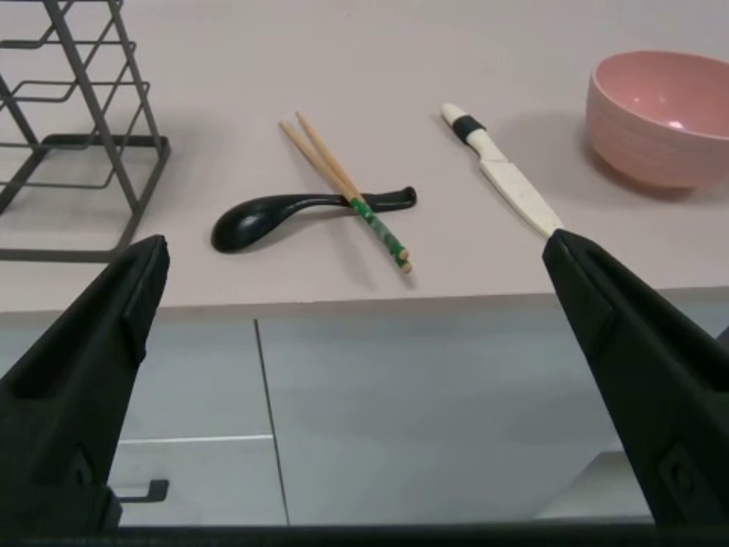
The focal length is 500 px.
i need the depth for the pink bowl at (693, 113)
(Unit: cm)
47.6 cm.
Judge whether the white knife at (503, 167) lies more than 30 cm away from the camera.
Yes.
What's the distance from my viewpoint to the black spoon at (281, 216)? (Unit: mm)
363 mm.
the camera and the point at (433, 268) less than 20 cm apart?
No.
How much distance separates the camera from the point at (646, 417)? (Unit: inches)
3.7 in.
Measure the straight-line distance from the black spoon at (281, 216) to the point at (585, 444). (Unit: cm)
45.1 cm.
